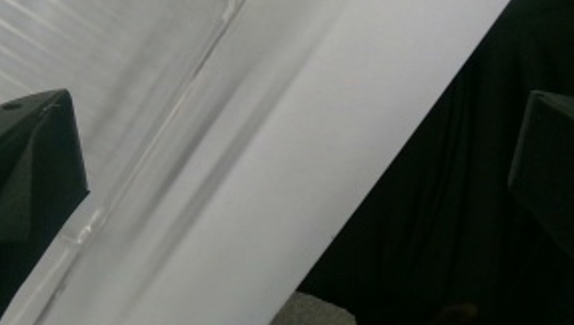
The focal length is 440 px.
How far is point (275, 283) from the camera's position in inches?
9.85

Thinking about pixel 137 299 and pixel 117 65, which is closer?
pixel 117 65

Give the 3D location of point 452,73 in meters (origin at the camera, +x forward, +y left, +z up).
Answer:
(0.227, -0.087, 0.047)

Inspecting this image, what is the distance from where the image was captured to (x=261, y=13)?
20.3cm

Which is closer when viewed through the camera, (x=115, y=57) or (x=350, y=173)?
(x=115, y=57)

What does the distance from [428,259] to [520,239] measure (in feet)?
0.21

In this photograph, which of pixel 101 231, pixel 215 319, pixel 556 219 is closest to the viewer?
pixel 556 219

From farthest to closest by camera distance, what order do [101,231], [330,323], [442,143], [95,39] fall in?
[330,323] → [442,143] → [101,231] → [95,39]

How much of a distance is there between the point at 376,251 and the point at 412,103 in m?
0.12

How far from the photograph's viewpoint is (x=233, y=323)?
0.833 feet

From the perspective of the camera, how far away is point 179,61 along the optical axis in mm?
203

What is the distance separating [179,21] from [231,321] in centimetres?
16.7

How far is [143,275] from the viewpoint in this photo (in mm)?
235

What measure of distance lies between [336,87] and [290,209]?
7.0 centimetres

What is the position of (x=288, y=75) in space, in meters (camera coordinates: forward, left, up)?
(0.214, -0.001, 0.044)

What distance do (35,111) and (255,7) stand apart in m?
0.15

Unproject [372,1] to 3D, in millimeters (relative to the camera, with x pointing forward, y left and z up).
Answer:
(209, -42, 79)

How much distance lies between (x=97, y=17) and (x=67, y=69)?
0.03m

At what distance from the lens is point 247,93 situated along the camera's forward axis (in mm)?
214

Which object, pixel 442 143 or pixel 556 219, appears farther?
pixel 442 143

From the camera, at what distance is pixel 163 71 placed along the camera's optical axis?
20.4cm

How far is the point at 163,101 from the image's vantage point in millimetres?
208

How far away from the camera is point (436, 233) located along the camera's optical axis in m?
0.31
